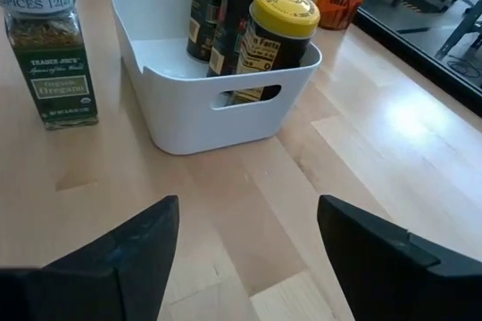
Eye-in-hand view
the jar forward distance from tips along the tool axis: 10.6 cm.
the tray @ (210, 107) ahead of fingertips along the gripper's axis: 10.1 cm.
Image up/down needed from the gripper's centerline for the jar: Up.
lateral correction for the jar: Left.
